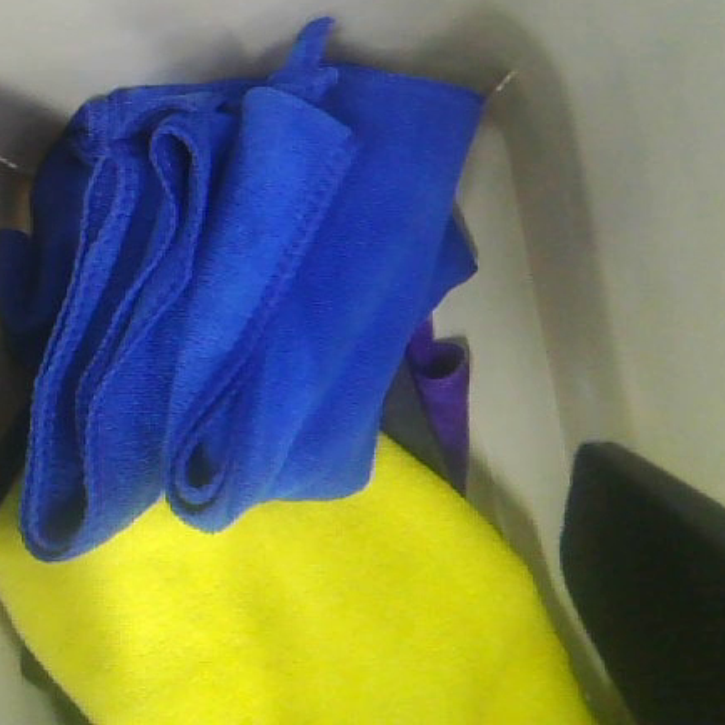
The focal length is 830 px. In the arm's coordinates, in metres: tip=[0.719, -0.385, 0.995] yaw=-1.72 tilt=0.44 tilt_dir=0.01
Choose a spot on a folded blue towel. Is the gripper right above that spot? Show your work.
Folded blue towel: at (239, 258)
Going straight down, the gripper lands at: (261, 427)
Offset right in the image ≈ -0.007 m
Offset up in the image ≈ 0.053 m
Image right, in the arm's axes = (cos(yaw), sin(yaw)) = (cos(-1.72), sin(-1.72)) = (-0.149, -0.989)
Image up, in the arm's axes = (-sin(yaw), cos(yaw)) = (0.989, -0.149)
Move = offset right · image right + offset up · image up = -0.007 · (-0.149, -0.989) + 0.053 · (0.989, -0.149) = (0.053, -0.001) m
Target = tip + move = (0.719, -0.385) + (0.053, -0.001) = (0.772, -0.386) m
Length of the move = √(0.053² + (-0.001)²) = 0.053 m
Lined up (within 0.02 m)? 0.053 ≥ 0.02, so no
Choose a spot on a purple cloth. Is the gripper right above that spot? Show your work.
Purple cloth: at (440, 376)
Going straight down, the gripper lands at: (261, 427)
Offset right in the image ≈ 0.073 m
Offset up in the image ≈ 0.015 m
Image right, in the arm's axes = (cos(yaw), sin(yaw)) = (cos(-1.72), sin(-1.72)) = (-0.149, -0.989)
Image up, in the arm's axes = (-sin(yaw), cos(yaw)) = (0.989, -0.149)
Move = offset right · image right + offset up · image up = 0.073 · (-0.149, -0.989) + 0.015 · (0.989, -0.149) = (0.004, -0.074) m
Target = tip + move = (0.719, -0.385) + (0.004, -0.074) = (0.723, -0.459) m
Length of the move = √(0.004² + (-0.074)²) = 0.074 m
Lined up (within 0.02 m)? 0.074 ≥ 0.02, so no
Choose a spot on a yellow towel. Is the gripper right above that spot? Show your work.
Yellow towel: at (323, 627)
Going straight down, the gripper lands at: (261, 427)
Offset right in the image ≈ 0.021 m
Offset up in the image ≈ -0.074 m
Image right, in the arm's axes = (cos(yaw), sin(yaw)) = (cos(-1.72), sin(-1.72)) = (-0.149, -0.989)
Image up, in the arm's axes = (-sin(yaw), cos(yaw)) = (0.989, -0.149)
Move = offset right · image right + offset up · image up = 0.021 · (-0.149, -0.989) + (-0.074) · (0.989, -0.149) = (-0.076, -0.010) m
Target = tip + move = (0.719, -0.385) + (-0.076, -0.010) = (0.643, -0.395) m
Length of the move = √((-0.076)² + (-0.010)²) = 0.077 m
Lined up (within 0.02 m)? 0.077 ≥ 0.02, so no
